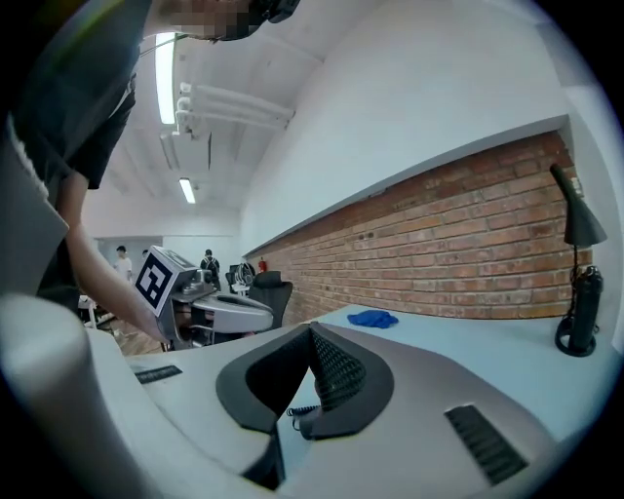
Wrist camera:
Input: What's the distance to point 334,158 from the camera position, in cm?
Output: Somewhere near 86.2 centimeters.
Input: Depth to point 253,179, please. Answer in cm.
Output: Close to 281.5 centimeters.
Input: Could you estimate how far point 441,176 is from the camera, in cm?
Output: I'd estimate 50.0 centimeters.
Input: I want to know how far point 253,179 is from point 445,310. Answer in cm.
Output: Roughly 343.1 centimeters in a straight line.
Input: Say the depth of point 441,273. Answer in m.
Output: Estimated at 0.528 meters.
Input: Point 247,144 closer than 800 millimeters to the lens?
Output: nope
